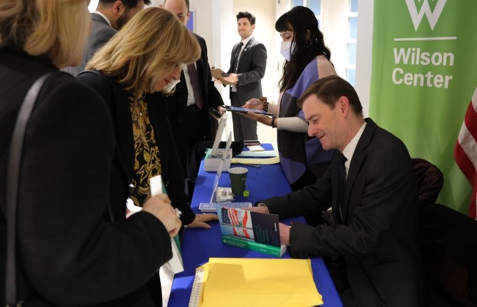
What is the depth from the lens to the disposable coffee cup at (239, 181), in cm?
193.1
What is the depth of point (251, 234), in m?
1.338
